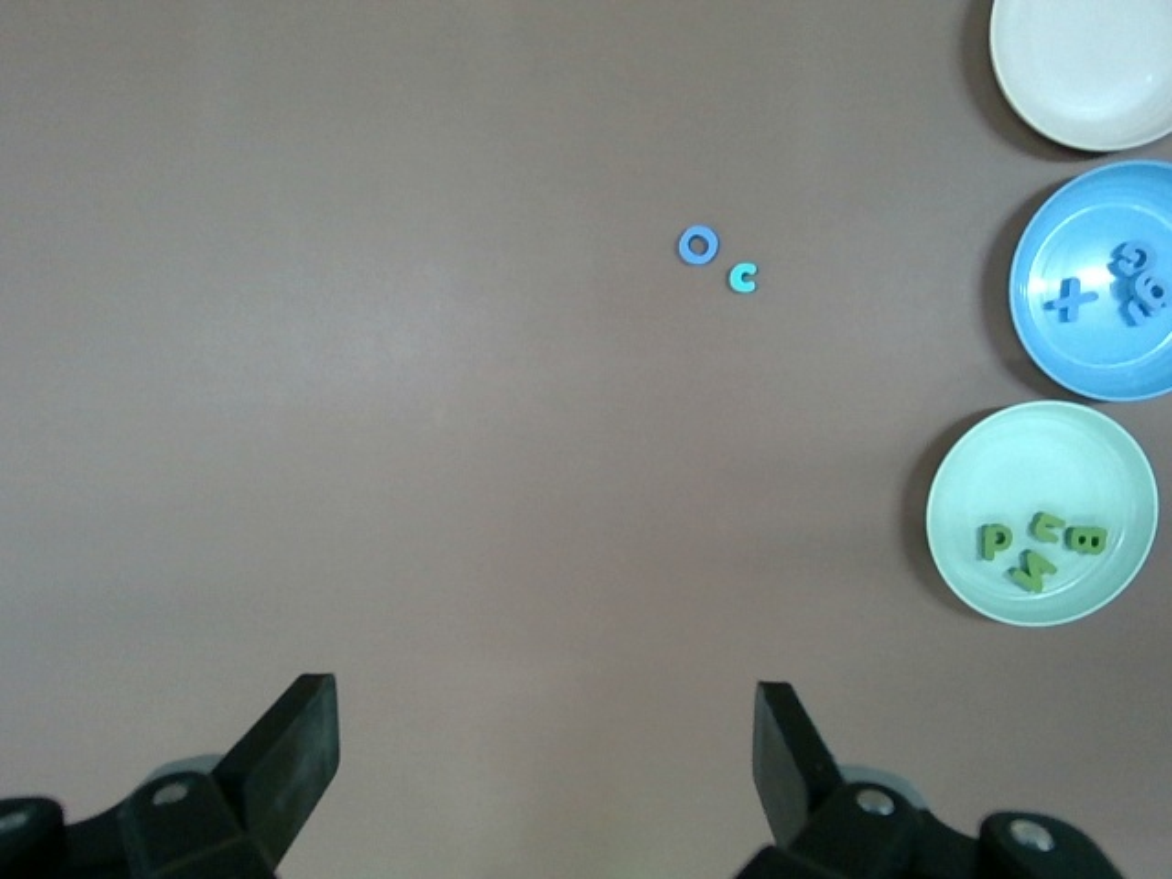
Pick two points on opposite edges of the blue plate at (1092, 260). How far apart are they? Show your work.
Actual span: about 18.6 cm
Edge pixels: (1090, 173), (1090, 396)
Apparent span = 396 - 173 = 223 px
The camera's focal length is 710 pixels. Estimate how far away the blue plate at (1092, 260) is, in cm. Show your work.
Depth = focal length * actual span / apparent span = 710 * 18.6 / 223 = 59.2 cm
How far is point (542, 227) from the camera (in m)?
0.624
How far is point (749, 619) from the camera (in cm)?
65.3
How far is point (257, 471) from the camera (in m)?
0.653
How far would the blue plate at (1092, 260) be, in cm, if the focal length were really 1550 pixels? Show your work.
Depth = focal length * actual span / apparent span = 1550 * 18.6 / 223 = 129.3 cm
